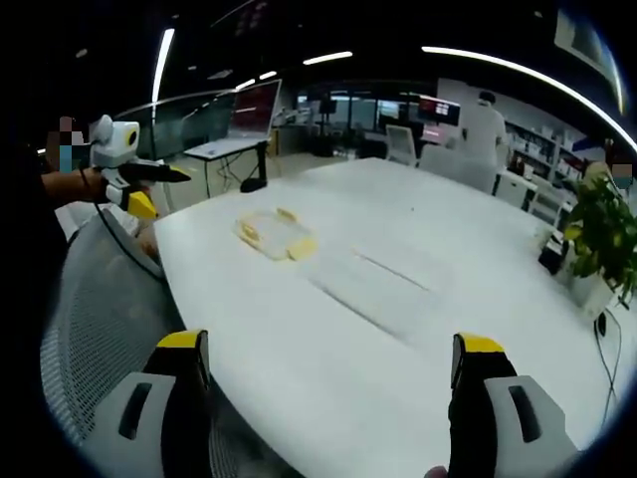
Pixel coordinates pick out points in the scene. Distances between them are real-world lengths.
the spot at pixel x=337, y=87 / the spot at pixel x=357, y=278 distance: 487 cm.
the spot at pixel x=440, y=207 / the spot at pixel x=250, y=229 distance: 55 cm.
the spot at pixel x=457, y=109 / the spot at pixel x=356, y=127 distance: 215 cm.
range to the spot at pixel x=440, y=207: 59 cm.
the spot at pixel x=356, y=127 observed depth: 393 cm.
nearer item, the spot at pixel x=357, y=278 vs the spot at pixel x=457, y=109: The spot at pixel x=357, y=278.
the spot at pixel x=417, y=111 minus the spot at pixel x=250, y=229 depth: 265 cm.
